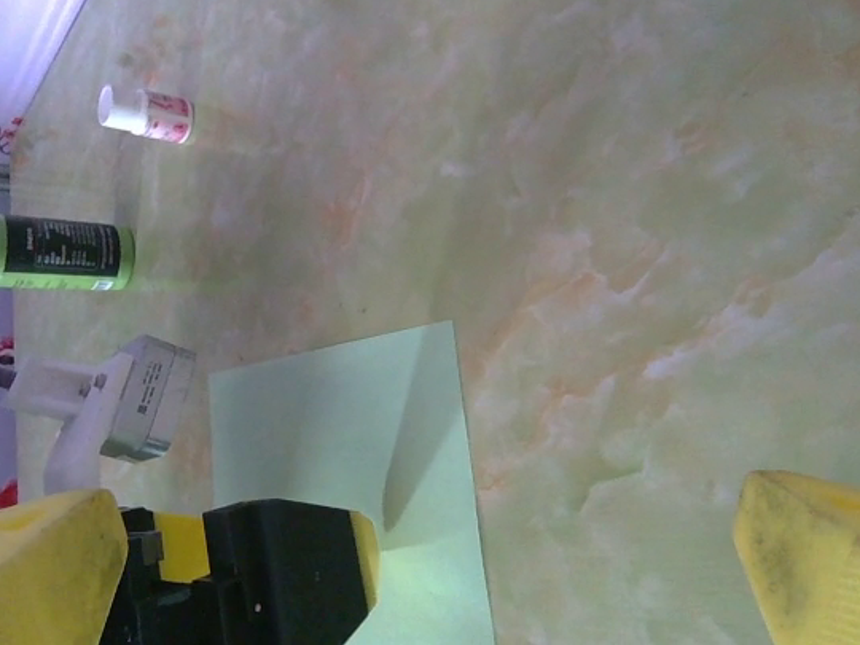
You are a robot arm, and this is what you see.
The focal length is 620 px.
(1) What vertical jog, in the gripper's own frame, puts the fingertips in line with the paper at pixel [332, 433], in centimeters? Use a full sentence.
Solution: For the arm to point straight at the paper at pixel [332, 433], its up/down shift in the tool frame is 11.7 cm down.
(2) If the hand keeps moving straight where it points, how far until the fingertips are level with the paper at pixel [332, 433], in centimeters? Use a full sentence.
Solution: The approach depth from the fingertips to the paper at pixel [332, 433] is about 15.7 cm.
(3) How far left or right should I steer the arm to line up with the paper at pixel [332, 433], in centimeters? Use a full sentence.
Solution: Laterally, the paper at pixel [332, 433] lies away from the gripper tips by 4.0 cm to the left.
